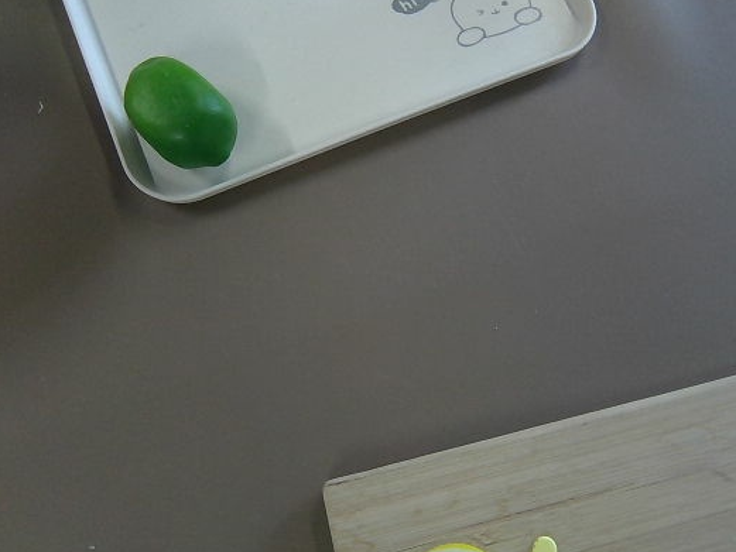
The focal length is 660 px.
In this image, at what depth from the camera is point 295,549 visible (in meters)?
0.34

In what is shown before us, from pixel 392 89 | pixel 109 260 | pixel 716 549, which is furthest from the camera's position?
pixel 392 89

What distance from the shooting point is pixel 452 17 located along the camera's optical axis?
0.42 metres

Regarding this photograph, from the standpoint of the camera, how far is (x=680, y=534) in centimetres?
33.5

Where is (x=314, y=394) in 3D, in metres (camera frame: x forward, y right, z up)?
(0.360, -0.029, -0.064)

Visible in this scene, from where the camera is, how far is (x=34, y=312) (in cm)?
37.1

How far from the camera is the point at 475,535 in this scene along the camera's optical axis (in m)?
0.33

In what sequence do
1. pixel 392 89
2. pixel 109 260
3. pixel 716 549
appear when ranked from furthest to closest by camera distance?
pixel 392 89 → pixel 109 260 → pixel 716 549

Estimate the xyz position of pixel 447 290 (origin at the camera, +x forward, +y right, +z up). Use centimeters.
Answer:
(37.6, 4.5, -0.8)

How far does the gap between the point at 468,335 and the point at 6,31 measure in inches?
13.36

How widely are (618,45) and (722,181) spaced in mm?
109

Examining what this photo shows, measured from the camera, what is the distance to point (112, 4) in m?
0.42

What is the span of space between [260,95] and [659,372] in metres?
0.28

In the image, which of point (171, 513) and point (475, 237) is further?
point (475, 237)

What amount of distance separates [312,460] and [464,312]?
116 millimetres

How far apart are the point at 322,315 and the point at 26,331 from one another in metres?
0.16

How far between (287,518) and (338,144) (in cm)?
21.1

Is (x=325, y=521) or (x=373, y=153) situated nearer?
(x=325, y=521)

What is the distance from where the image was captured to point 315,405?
359 mm

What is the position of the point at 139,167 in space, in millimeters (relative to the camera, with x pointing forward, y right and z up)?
(386, -132, 63)

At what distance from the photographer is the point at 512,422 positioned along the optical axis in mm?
357

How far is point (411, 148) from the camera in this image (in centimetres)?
39.8

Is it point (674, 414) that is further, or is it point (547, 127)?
point (547, 127)
